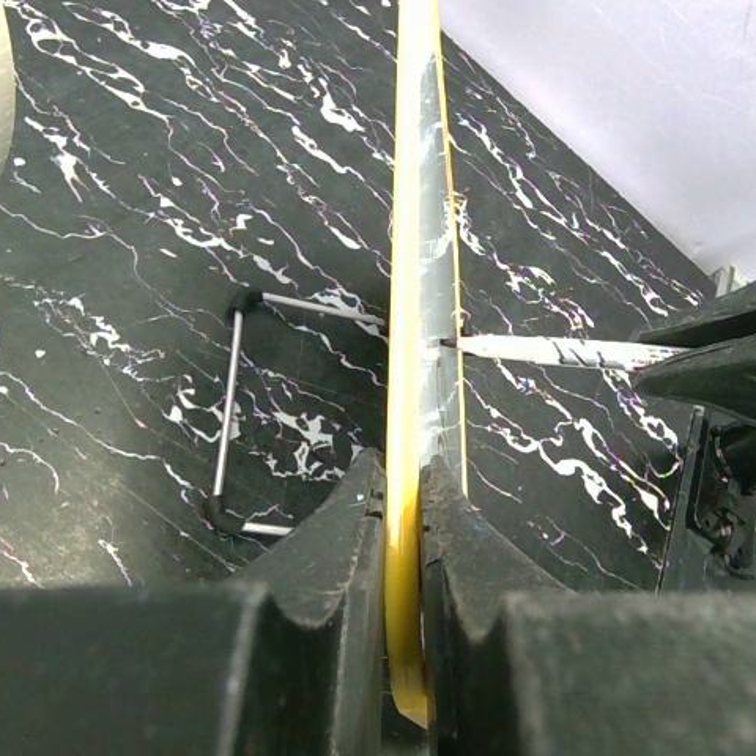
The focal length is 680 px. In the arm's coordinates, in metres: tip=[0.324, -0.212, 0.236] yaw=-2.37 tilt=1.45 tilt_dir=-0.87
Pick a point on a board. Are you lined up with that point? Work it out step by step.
Board: at (427, 429)
Going straight down, the gripper lands at: (401, 465)
Error right in the picture ≈ -0.004 m
Error up in the picture ≈ 0.001 m
Picture right, in the arm's axes = (cos(yaw), sin(yaw)) = (cos(-2.37), sin(-2.37)) = (-0.717, -0.697)
Picture up, in the arm's axes = (-sin(yaw), cos(yaw)) = (0.697, -0.717)
Move = error right × picture right + error up × picture up = -0.004 × (-0.717, -0.697) + 0.001 × (0.697, -0.717) = (0.004, 0.002) m
New position = tip + move = (0.324, -0.212) + (0.004, 0.002) = (0.328, -0.210) m
Distance to move = √(0.004² + 0.002²) = 0.004 m
Lined up (within 0.02 m)? 0.004 < 0.02, so yes
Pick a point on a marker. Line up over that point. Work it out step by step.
Marker: at (561, 353)
Going straight down, the gripper lands at: (401, 465)
Error right in the picture ≈ 0.083 m
Error up in the picture ≈ 0.077 m
Picture right, in the arm's axes = (cos(yaw), sin(yaw)) = (cos(-2.37), sin(-2.37)) = (-0.717, -0.697)
Picture up, in the arm's axes = (-sin(yaw), cos(yaw)) = (0.697, -0.717)
Move = error right × picture right + error up × picture up = 0.083 × (-0.717, -0.697) + 0.077 × (0.697, -0.717) = (-0.006, -0.113) m
New position = tip + move = (0.324, -0.212) + (-0.006, -0.113) = (0.318, -0.325) m
Distance to move = √((-0.006)² + (-0.113)²) = 0.113 m
Lined up already (within 0.02 m)? 0.113 ≥ 0.02, so no
